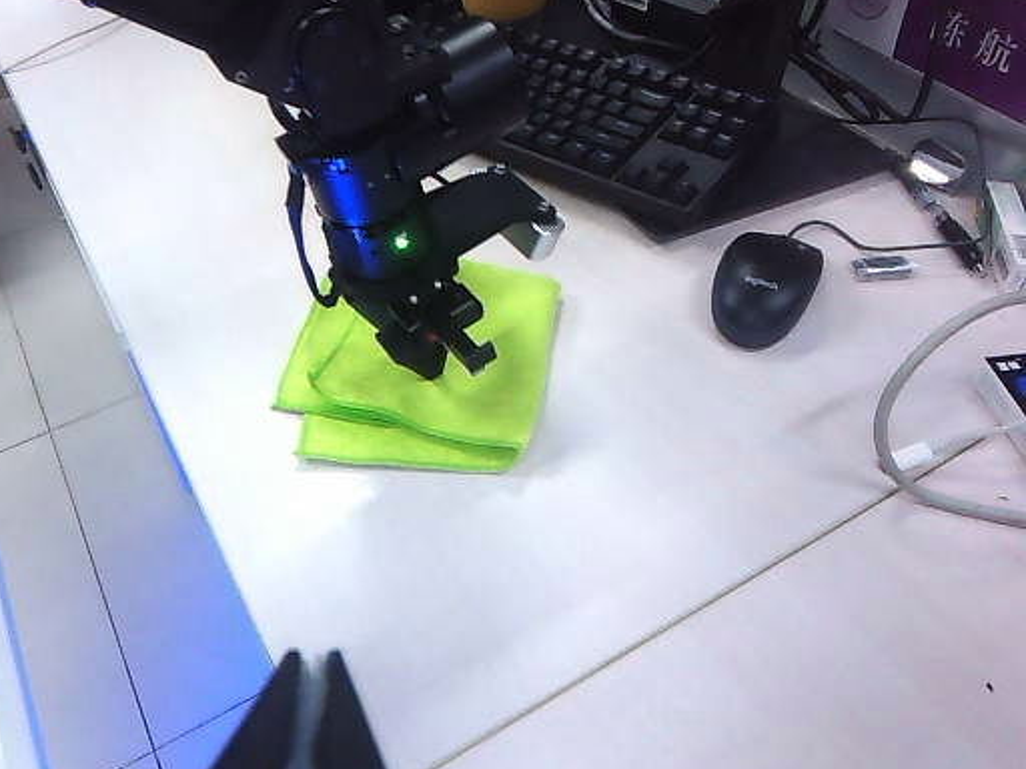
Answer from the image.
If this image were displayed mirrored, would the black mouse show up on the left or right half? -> left
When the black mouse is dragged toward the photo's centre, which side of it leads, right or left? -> left
